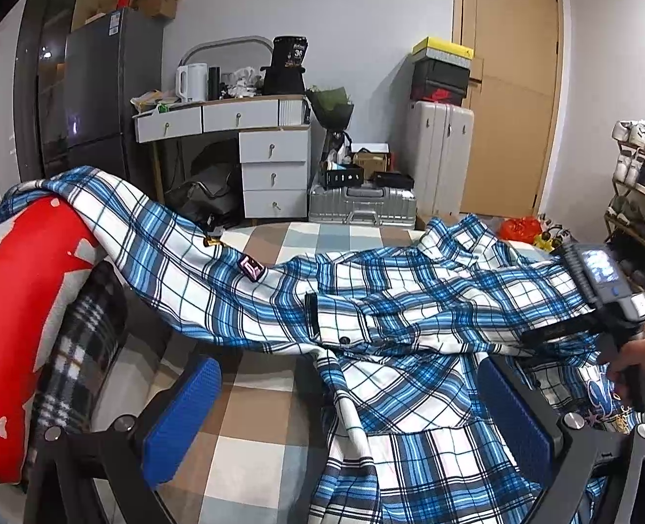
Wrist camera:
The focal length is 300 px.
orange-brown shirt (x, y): not in frame
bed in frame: yes
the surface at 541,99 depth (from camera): 132.3cm
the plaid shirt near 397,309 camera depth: 36.0cm
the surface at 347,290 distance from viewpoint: 41.0cm
